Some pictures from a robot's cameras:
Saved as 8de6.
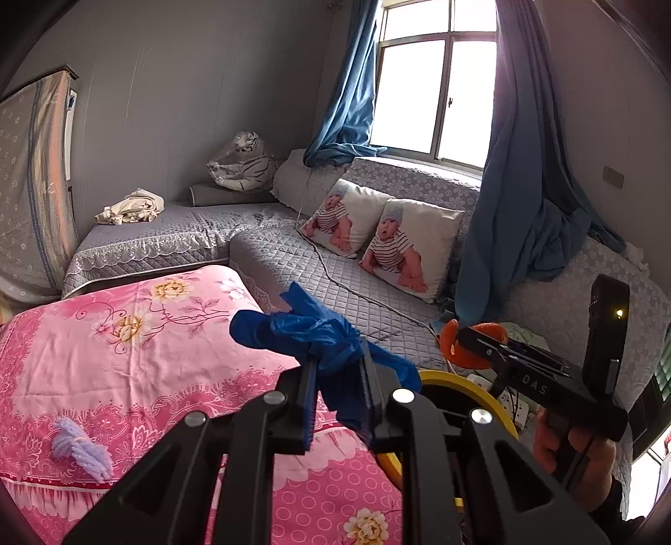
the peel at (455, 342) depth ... 8.6 inches
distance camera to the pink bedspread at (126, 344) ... 13.1 inches
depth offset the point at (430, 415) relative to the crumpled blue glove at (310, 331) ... -1.5 inches
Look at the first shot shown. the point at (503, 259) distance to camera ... 31.3 inches
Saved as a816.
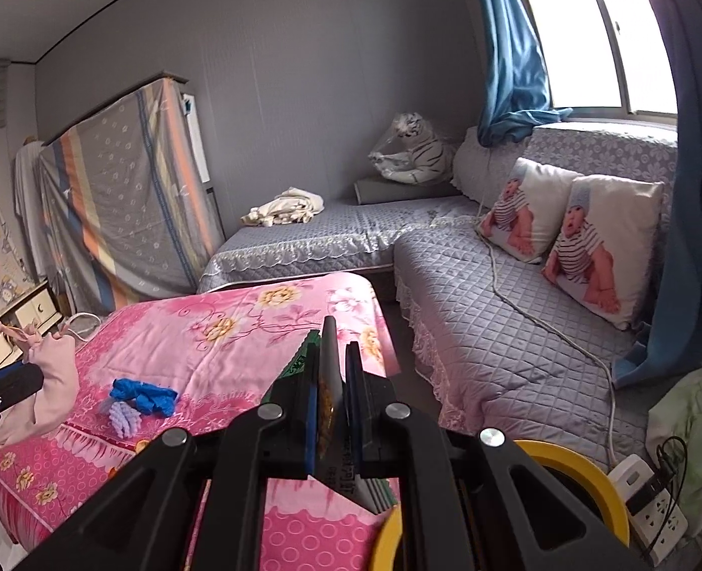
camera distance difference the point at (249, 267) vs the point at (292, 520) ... 48.5 inches
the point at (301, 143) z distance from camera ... 82.6 inches
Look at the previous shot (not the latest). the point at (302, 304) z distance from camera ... 4.6 inches
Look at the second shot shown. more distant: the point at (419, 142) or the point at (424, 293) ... the point at (419, 142)
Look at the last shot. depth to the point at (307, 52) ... 70.5 inches
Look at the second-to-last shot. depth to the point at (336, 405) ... 4.1 inches
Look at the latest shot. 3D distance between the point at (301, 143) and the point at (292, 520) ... 89.9 inches
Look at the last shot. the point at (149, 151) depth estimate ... 61.6 inches
